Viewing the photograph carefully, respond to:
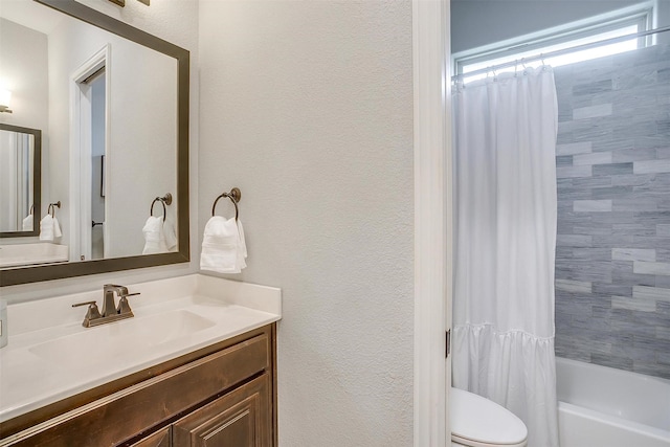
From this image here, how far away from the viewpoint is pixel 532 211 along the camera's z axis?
1.68 meters

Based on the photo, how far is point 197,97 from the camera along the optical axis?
1438 mm

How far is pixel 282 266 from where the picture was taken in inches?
45.2

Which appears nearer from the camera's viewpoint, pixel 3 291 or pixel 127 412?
pixel 127 412

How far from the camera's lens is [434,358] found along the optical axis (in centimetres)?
85

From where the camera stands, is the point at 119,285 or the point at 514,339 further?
the point at 514,339

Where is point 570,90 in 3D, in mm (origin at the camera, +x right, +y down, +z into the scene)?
(1489, -842, 1983)

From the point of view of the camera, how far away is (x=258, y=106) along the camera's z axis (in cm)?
121

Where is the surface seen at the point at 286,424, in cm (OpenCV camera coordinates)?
(-18, 73, 114)

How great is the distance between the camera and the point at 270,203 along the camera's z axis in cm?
118

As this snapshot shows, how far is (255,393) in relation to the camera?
107 centimetres

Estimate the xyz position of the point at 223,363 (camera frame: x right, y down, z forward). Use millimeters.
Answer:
(-340, 427, 954)

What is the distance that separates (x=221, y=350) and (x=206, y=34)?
1335 mm

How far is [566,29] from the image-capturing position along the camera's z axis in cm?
197

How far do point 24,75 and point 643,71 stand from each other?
9.44ft

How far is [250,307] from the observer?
48.0 inches

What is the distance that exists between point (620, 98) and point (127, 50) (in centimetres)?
257

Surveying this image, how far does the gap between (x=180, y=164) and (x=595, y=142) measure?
7.70 feet

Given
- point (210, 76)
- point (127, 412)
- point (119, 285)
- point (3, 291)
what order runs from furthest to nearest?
point (210, 76) > point (119, 285) > point (3, 291) > point (127, 412)

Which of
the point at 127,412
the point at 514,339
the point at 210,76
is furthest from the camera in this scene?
the point at 514,339

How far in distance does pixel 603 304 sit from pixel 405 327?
5.84 feet

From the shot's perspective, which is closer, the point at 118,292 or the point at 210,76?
the point at 118,292

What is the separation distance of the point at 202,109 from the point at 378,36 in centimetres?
89
